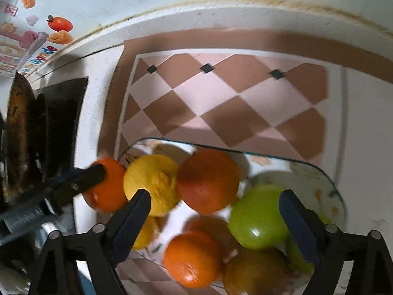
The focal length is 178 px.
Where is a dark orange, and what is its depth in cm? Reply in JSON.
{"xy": [208, 180], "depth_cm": 12.5}
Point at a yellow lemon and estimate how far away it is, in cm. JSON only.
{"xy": [152, 185], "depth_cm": 13.8}
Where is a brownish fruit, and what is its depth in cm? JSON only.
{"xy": [256, 274], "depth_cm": 11.0}
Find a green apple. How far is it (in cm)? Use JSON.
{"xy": [258, 216], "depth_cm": 12.1}
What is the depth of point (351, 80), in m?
0.149
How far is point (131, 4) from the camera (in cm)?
16.0
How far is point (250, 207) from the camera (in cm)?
12.6
